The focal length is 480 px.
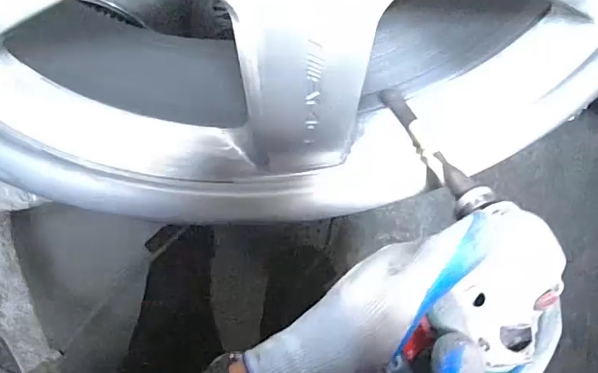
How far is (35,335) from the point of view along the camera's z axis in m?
1.103

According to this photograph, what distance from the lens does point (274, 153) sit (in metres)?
0.332

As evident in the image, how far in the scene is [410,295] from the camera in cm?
23.2

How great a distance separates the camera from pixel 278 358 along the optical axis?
0.253 metres

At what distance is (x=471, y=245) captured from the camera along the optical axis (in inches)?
9.08

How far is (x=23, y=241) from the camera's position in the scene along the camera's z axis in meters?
1.074

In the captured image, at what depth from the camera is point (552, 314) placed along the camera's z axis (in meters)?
0.255

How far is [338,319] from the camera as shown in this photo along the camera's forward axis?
0.251 m

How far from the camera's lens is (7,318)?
1083 mm
